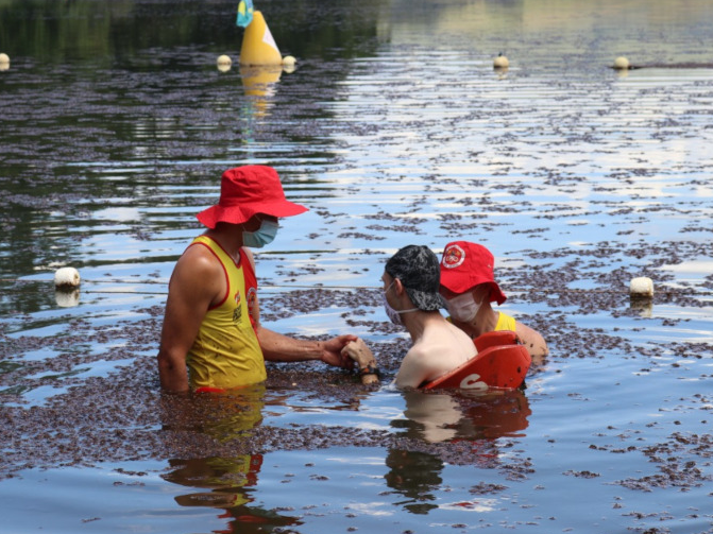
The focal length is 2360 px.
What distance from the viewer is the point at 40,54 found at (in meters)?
67.7

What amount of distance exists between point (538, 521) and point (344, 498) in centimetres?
113

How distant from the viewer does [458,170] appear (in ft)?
103

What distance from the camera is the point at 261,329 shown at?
53.2ft

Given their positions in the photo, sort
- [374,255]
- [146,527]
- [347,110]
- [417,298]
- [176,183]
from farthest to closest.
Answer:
[347,110]
[176,183]
[374,255]
[417,298]
[146,527]

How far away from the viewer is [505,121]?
40.4m

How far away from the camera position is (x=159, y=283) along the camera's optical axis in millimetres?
20690

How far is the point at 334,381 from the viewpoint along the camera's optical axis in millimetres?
16068

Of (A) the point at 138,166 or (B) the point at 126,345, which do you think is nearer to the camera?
(B) the point at 126,345

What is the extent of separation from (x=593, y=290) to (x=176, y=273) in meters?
6.53

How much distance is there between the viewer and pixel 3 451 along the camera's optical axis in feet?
44.1

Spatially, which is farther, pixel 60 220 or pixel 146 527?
pixel 60 220

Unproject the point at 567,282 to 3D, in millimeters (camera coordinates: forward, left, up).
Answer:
(20479, -1832, -138)

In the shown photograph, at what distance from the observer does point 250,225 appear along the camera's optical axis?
1426 cm

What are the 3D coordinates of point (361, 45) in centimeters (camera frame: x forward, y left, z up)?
(7455, -17, 700)

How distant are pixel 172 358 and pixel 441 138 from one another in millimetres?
22708

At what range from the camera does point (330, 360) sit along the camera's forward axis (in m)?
16.2

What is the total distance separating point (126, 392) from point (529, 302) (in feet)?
16.8

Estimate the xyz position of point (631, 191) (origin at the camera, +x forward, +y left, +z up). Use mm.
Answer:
(28231, -3285, 901)

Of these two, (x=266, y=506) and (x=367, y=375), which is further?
(x=367, y=375)

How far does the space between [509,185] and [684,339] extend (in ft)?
39.3

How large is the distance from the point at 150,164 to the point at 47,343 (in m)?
15.7

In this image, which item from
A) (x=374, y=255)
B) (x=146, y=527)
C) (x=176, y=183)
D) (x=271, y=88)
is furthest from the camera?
(x=271, y=88)
